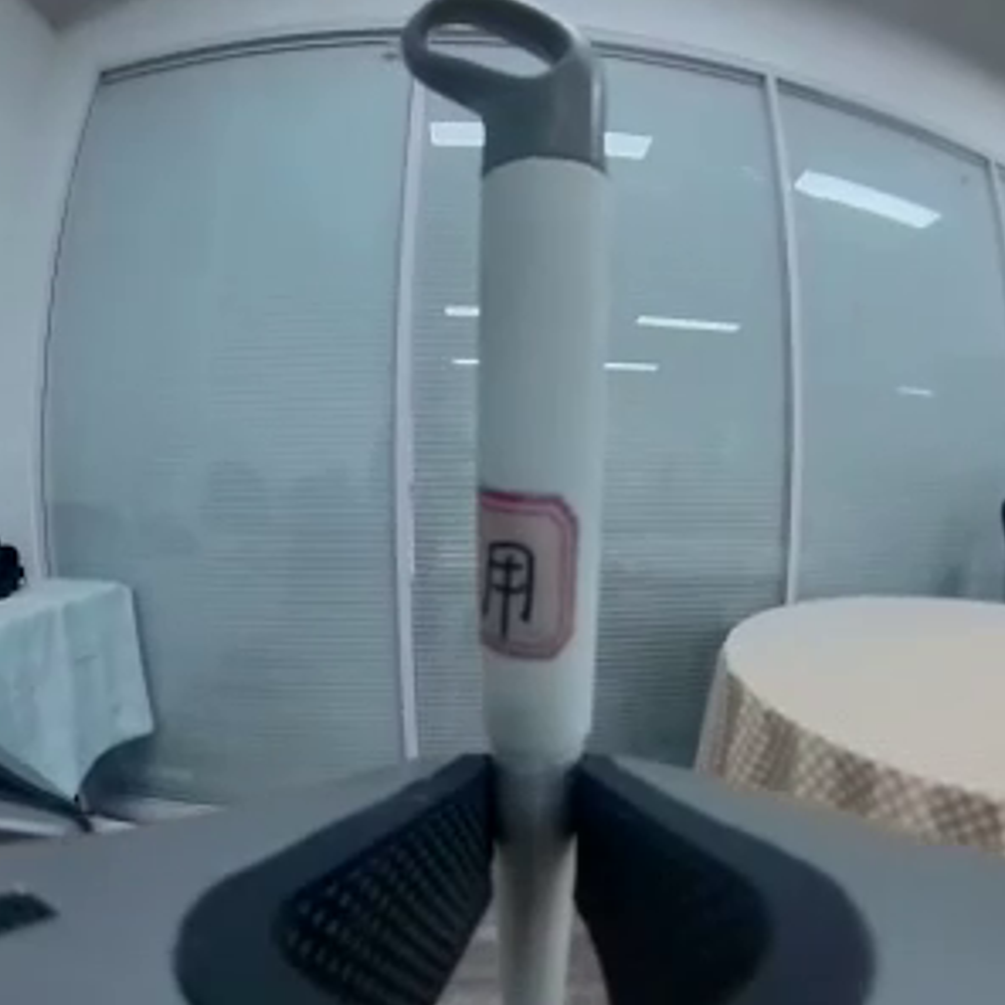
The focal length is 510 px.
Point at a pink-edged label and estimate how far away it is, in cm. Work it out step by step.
Pixel: (524, 531)
Edge pixels: (480, 573), (575, 573)
Apparent size = 575 − 480 = 95 px
Physical size ≈ 1.7 cm
Depth = focal length × physical size / apparent size = 510 × 1.7 / 95 = 9.1 cm
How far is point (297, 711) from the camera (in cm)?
127.2
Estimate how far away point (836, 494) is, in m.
1.42
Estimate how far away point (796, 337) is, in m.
1.37
